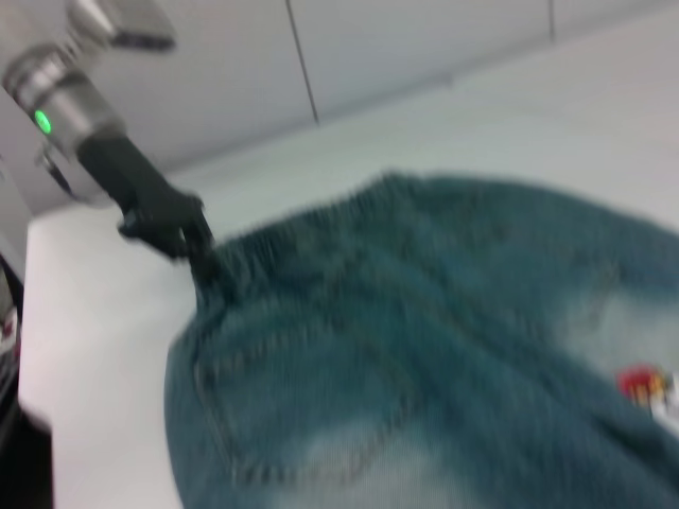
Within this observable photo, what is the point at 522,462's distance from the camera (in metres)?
0.308

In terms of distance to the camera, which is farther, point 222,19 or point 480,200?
point 222,19

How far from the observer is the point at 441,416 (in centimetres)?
34.6

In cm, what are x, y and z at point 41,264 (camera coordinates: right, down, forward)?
(-31.4, 0.9, 66.9)

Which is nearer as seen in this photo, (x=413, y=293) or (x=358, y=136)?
(x=413, y=293)

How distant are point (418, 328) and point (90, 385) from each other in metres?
0.238

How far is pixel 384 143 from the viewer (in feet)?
2.454

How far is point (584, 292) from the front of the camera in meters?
0.412

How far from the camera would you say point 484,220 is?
511 mm

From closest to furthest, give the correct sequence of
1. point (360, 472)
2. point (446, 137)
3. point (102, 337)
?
point (360, 472) → point (102, 337) → point (446, 137)

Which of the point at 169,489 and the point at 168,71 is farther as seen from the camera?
the point at 168,71

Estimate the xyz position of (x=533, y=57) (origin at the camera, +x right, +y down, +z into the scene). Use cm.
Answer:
(25.8, -27.5, 89.7)

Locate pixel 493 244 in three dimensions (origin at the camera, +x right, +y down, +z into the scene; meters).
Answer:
(0.110, -0.009, 0.481)

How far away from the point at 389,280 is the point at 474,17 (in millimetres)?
569

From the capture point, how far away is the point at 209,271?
0.492m

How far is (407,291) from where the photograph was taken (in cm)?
44.6

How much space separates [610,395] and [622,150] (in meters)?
0.328

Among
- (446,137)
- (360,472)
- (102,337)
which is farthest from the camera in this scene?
(446,137)

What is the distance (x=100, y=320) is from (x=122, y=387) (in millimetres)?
108

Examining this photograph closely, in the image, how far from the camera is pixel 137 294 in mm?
563

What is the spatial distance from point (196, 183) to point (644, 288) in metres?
0.531

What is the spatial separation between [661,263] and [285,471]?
0.887 ft

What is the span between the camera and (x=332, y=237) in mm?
529
